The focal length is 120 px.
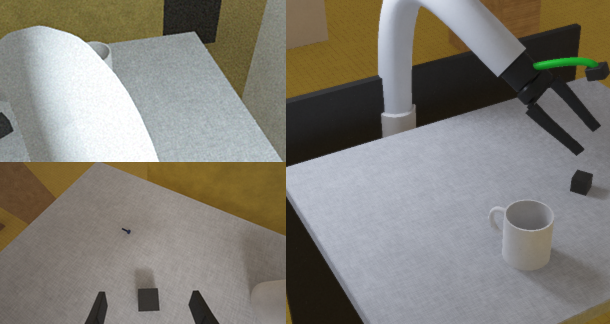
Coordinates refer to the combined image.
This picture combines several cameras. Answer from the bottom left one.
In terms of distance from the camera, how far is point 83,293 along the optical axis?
22.7cm

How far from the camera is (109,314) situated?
0.701ft

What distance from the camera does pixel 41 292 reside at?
229 mm

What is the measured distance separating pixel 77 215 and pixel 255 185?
2.227ft

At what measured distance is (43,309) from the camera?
218 millimetres

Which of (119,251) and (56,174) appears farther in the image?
(56,174)

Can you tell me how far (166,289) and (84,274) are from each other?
0.522 feet

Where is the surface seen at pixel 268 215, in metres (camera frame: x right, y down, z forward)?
(0.590, -0.130, 0.583)

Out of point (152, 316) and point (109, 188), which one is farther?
point (109, 188)

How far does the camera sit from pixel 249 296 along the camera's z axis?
0.221 m

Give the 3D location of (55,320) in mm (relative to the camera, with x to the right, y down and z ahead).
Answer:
(-149, 132, 211)

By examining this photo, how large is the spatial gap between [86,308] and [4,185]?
1.254 m

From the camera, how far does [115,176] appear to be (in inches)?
13.55

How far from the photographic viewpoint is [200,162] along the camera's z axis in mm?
546

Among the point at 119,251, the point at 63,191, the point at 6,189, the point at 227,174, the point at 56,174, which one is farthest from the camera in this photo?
the point at 56,174

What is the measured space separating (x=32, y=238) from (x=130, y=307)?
26.0 cm

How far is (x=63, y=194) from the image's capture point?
1.054 feet

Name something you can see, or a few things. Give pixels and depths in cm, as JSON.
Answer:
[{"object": "cube", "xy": [148, 299], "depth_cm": 19.2}, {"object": "bolt", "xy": [128, 231], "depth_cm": 26.5}]
